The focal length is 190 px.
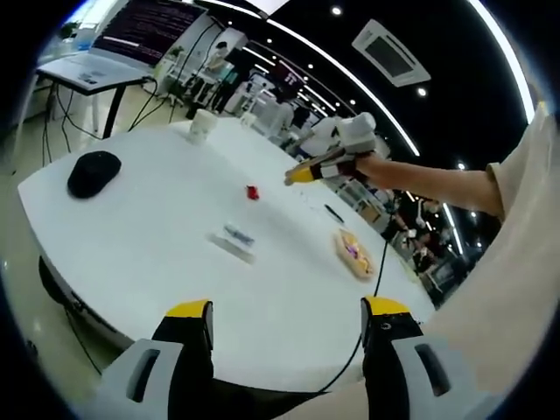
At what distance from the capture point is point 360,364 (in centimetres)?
24.0

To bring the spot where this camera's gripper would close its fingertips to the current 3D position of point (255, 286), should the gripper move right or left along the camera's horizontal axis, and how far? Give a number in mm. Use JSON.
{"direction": "left", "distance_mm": 39}

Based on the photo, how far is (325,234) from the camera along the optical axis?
58.1 centimetres

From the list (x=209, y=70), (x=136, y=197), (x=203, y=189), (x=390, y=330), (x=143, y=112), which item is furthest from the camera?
(x=209, y=70)

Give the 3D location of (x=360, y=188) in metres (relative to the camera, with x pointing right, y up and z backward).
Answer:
(1.378, 0.462, -3.134)

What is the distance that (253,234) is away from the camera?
0.34 metres

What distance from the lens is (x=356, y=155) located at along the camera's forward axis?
32.4cm

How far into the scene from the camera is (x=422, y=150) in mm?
3495

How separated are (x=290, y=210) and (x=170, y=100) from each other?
387.6cm

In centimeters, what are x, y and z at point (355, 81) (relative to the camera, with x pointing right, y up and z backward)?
(150.6, 277.1, -294.0)

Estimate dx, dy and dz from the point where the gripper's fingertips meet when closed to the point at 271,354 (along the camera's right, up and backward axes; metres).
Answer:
(-0.012, -0.122, -0.055)

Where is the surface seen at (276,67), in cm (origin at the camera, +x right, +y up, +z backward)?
(-10.0, 215.9, -211.1)

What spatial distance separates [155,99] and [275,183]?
3.53 metres

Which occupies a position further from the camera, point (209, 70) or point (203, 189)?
point (209, 70)

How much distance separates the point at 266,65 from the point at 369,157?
6.03 metres

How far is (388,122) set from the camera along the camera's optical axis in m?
4.19

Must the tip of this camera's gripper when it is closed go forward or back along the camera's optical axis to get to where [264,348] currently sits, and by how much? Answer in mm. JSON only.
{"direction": "forward", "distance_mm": 58}

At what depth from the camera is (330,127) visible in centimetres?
225.6

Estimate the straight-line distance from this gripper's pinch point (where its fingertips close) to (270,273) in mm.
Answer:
177

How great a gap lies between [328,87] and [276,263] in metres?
6.07

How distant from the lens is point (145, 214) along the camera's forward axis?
0.20 m

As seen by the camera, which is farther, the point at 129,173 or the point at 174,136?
the point at 174,136

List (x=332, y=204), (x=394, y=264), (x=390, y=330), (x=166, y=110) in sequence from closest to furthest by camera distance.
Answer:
(x=390, y=330) < (x=332, y=204) < (x=394, y=264) < (x=166, y=110)

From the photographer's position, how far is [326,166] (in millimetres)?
340

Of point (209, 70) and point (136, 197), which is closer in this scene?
point (136, 197)

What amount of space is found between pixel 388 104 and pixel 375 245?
3725mm

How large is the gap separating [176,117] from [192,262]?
10.370 feet
